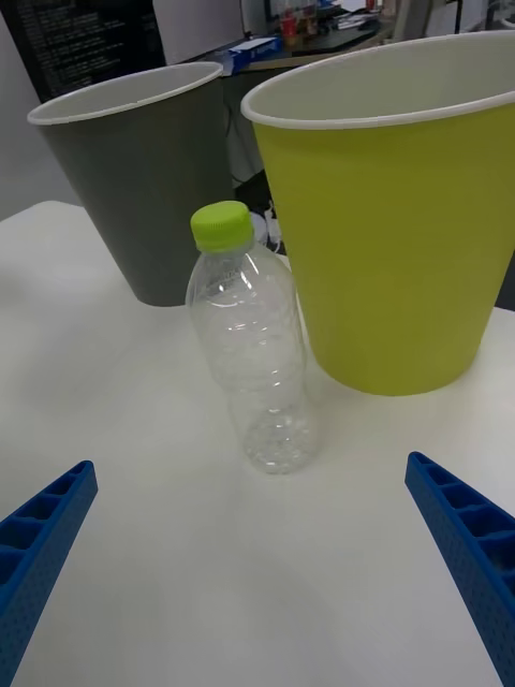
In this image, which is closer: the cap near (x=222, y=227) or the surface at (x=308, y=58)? The cap near (x=222, y=227)
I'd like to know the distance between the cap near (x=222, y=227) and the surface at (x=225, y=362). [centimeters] 7.9 cm
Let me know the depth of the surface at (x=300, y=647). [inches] 9.5 in
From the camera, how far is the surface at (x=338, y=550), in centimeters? 27.8 cm
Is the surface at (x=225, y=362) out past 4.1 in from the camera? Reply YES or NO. YES
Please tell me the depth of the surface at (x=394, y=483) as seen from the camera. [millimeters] 305 mm
